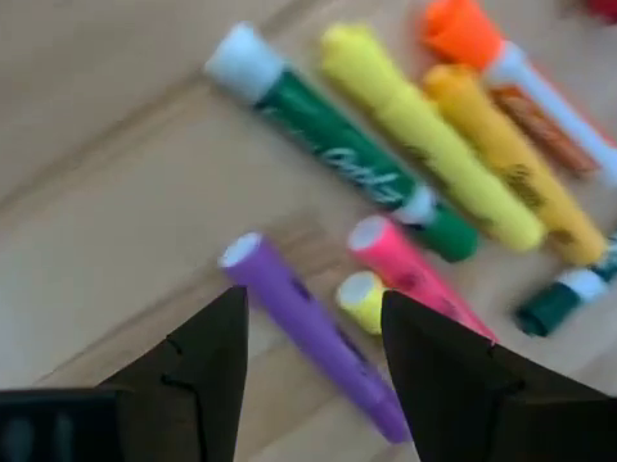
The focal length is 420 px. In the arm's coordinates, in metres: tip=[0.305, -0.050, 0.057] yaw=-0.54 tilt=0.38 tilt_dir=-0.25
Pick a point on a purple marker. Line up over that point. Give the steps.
Purple marker: at (311, 336)
Spot straight below the gripper: (272, 265)
Gap right in the image: about 0.015 m
Gap up in the image: about -0.029 m
Image right, in the arm's axes = (cos(yaw), sin(yaw)) = (cos(-0.54), sin(-0.54)) = (0.858, -0.514)
Image up, in the arm's axes = (-sin(yaw), cos(yaw)) = (0.514, 0.858)
Move = gap right * image right + gap up * image up = 0.015 * (0.858, -0.514) + (-0.029) * (0.514, 0.858) = (-0.002, -0.033) m
Goal = tip + move = (0.305, -0.050) + (-0.002, -0.033) = (0.303, -0.083) m
Length of the move = sqrt((-0.002)^2 + (-0.033)^2) = 0.033 m
Lined up already (within 0.02 m)? 0.033 >= 0.02, so no
